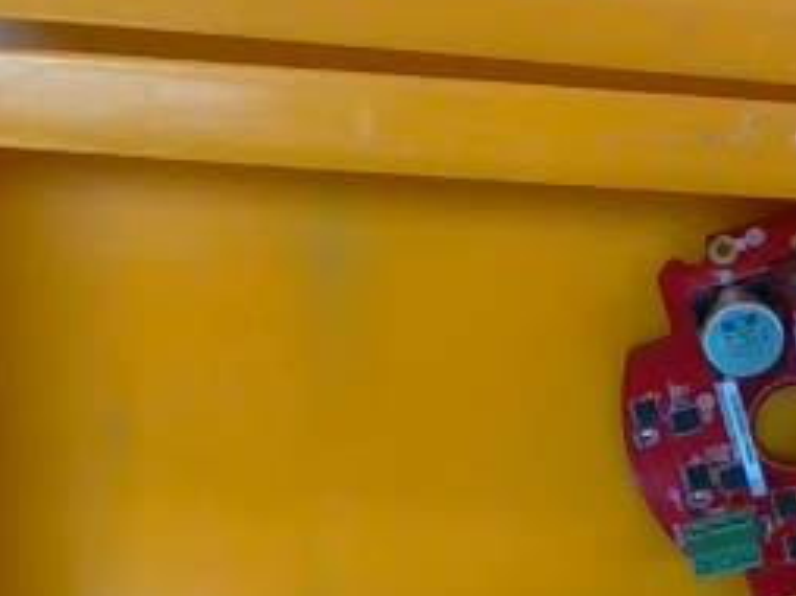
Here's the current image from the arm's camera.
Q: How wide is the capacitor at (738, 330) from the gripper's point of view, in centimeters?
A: 1.7 cm, roughly.
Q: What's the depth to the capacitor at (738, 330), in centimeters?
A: 24.8 cm.
